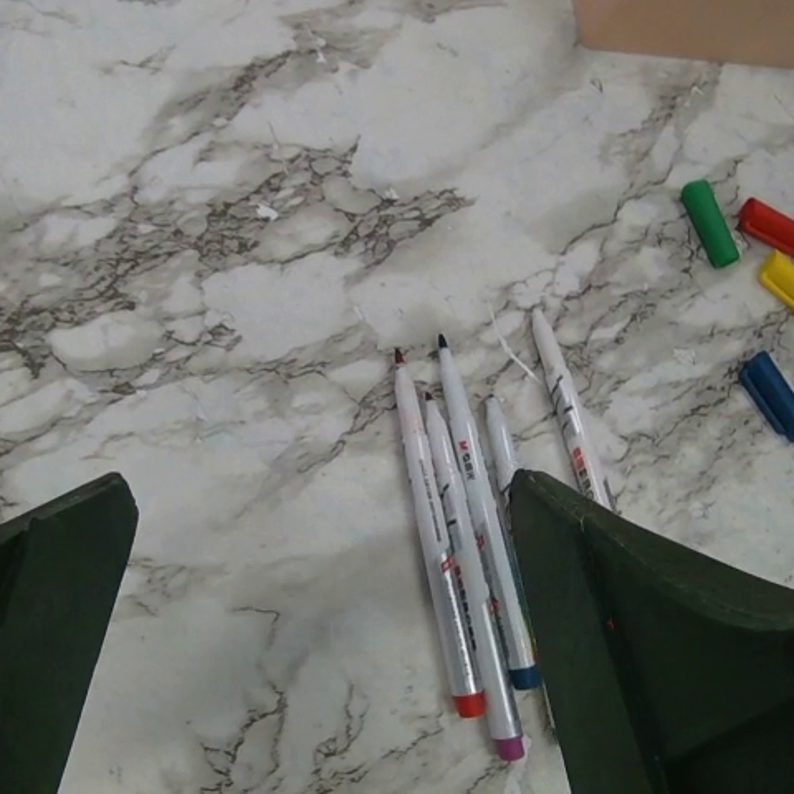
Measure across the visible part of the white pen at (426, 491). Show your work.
Physical size ≈ 13.5 cm
Endpoints: (398, 349), (471, 716)
Size in pixels = √((471 − 398)² + (716 − 349)²) = 374 px
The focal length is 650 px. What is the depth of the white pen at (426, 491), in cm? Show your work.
Depth = focal length × physical size / size in pixels = 650 × 13.5 / 374 = 23.5 cm
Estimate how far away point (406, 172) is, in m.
0.285
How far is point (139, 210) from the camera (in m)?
0.258
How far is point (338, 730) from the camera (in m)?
0.218
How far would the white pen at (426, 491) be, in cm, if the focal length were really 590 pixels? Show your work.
Depth = focal length × physical size / size in pixels = 590 × 13.5 / 374 = 21.3 cm
